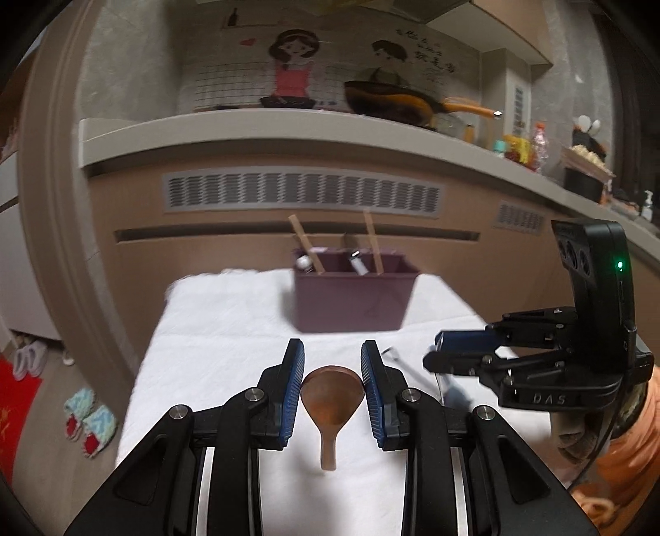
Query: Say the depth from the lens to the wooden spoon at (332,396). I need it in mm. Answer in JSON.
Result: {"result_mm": 115}
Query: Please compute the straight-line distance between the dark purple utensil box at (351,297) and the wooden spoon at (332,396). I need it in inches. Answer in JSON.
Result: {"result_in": 9.7}
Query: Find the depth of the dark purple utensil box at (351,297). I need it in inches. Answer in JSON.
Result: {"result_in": 14.1}
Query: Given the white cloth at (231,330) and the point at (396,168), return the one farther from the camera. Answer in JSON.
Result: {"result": "point at (396,168)"}
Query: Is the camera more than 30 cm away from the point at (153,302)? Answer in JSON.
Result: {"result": true}
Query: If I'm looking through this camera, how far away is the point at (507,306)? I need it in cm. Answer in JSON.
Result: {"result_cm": 76.7}
